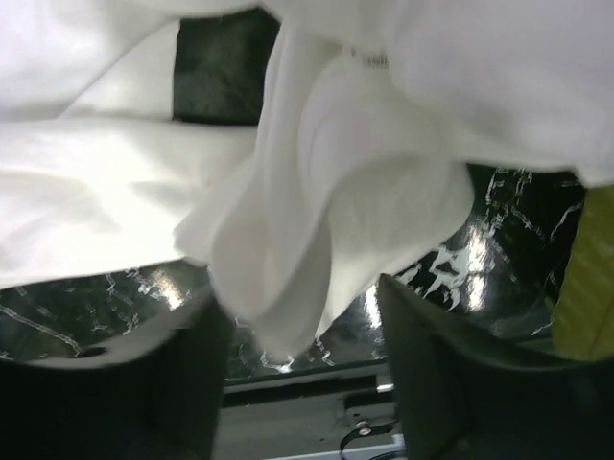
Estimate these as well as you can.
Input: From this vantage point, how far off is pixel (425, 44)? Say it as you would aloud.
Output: eleven centimetres
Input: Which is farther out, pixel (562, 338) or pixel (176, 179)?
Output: pixel (562, 338)
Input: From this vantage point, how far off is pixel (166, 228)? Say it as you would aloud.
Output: nineteen centimetres
